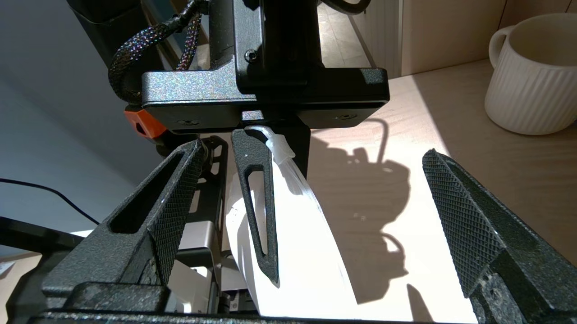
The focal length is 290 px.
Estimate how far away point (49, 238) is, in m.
0.265
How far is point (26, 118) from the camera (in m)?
0.811
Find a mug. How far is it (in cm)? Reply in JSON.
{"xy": [532, 71], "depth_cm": 28.1}
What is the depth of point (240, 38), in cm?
13.6
